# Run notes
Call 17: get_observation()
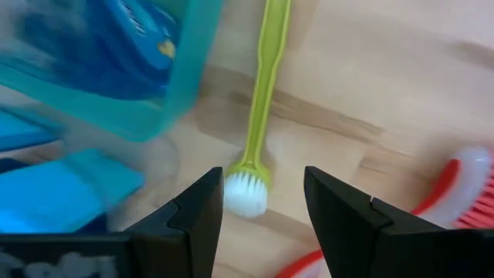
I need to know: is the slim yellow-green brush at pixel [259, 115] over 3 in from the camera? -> yes
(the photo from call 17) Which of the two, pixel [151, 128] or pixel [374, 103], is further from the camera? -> pixel [374, 103]
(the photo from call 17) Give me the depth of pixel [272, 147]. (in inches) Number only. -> 8.5
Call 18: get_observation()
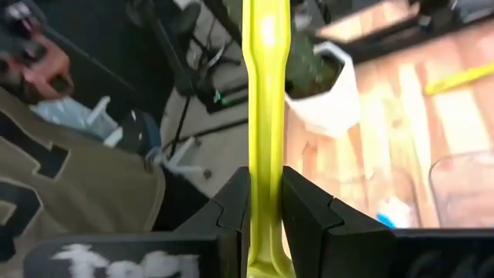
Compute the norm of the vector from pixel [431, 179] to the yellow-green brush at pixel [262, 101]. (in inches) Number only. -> 16.4
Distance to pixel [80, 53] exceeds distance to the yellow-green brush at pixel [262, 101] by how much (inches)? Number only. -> 85.4
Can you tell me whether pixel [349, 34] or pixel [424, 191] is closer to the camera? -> pixel [424, 191]
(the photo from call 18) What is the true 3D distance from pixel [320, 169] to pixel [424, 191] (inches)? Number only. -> 7.1
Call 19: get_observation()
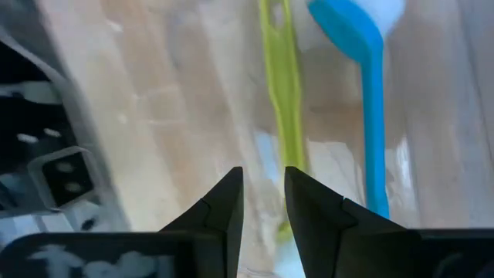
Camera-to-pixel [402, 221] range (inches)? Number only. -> 6.7
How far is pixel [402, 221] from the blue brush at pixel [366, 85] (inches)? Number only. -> 3.8
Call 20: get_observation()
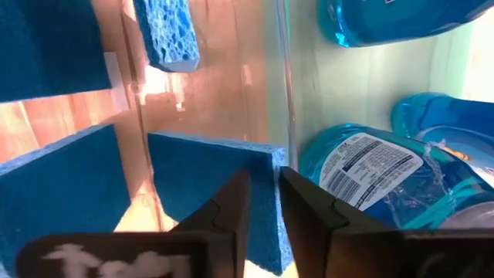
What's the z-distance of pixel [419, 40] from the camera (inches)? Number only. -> 7.7
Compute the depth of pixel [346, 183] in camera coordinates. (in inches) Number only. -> 5.7
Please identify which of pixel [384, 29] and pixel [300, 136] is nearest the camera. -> pixel [384, 29]
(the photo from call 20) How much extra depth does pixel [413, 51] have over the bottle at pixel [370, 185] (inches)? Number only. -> 2.6
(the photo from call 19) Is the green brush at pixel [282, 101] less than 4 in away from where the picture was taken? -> no
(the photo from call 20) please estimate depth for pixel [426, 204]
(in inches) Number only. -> 4.1
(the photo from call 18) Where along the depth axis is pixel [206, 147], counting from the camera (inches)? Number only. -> 87.6
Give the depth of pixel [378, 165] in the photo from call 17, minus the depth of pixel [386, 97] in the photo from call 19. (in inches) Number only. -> 1.9
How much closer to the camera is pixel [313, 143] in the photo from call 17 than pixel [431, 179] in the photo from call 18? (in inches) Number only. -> 7.3
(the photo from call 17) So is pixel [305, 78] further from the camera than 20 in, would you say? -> no
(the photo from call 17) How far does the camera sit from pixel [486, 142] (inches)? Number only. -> 7.2
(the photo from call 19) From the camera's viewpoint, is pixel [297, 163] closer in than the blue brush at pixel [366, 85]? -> no
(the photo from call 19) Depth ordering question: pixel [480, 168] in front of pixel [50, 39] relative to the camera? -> yes
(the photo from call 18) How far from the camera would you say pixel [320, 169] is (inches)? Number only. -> 20.3
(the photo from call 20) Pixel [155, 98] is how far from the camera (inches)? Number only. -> 7.0
